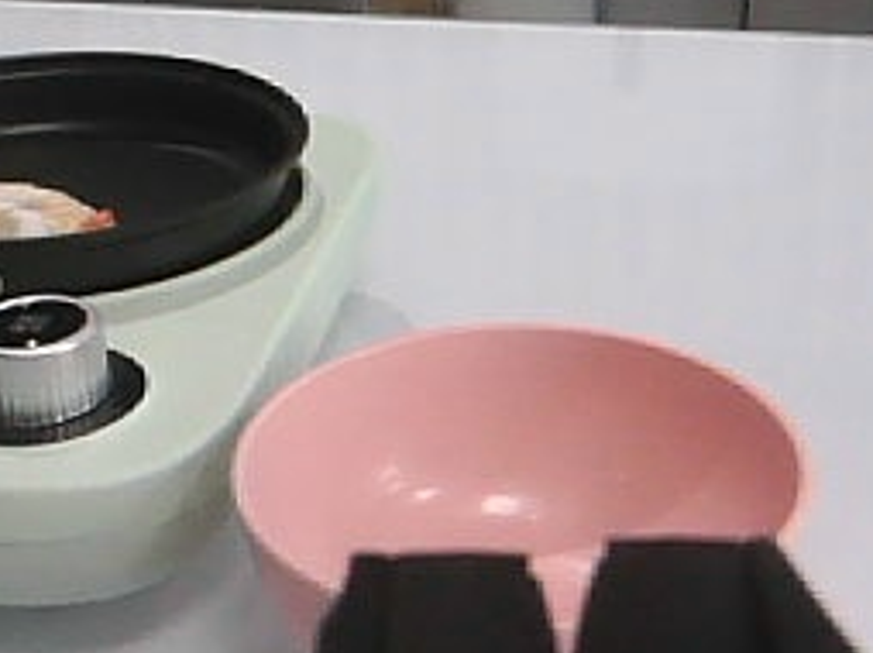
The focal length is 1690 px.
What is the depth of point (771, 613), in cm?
10.2
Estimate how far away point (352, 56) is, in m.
0.86
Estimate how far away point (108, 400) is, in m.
0.41
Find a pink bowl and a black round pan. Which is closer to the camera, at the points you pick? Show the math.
Pink bowl: at (541, 441), depth ≈ 43.2 cm
Black round pan: at (180, 146), depth ≈ 57.9 cm
Compare the depths: 43.2 < 57.9
Closer: pink bowl
